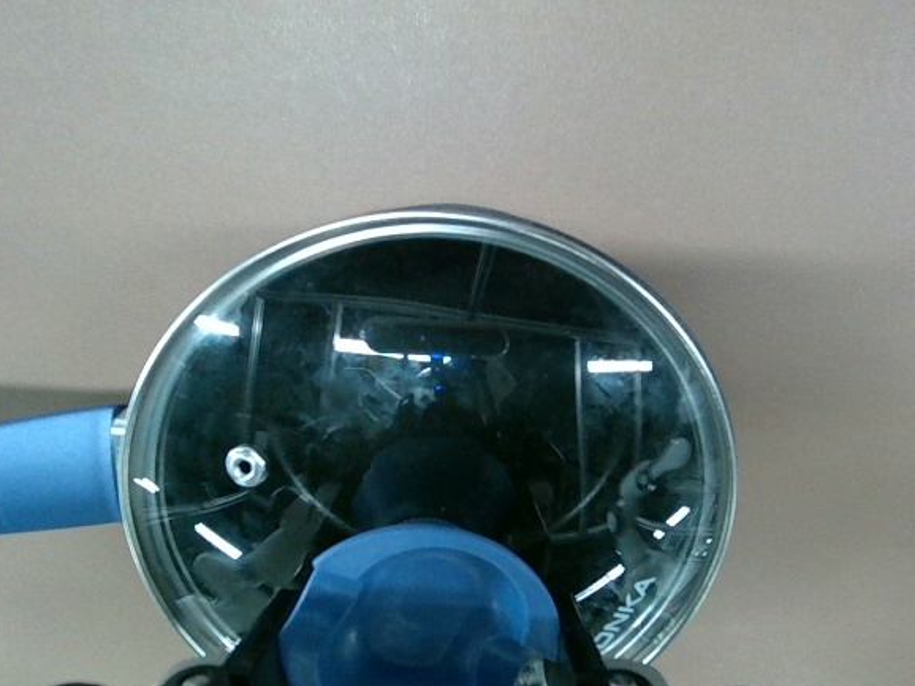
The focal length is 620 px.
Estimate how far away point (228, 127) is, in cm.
21.9
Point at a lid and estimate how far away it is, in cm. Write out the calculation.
Location: (456, 365)
Opposite edges: (126, 425), (731, 438)
Apparent span = √((731 - 126)² + (438 - 425)²) = 605 px
Physical span ≈ 16.3 cm
Depth = focal length × physical span / apparent span = 620 × 16.3 / 605 = 16.7 cm
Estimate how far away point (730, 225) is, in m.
0.23
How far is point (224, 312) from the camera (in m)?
0.16
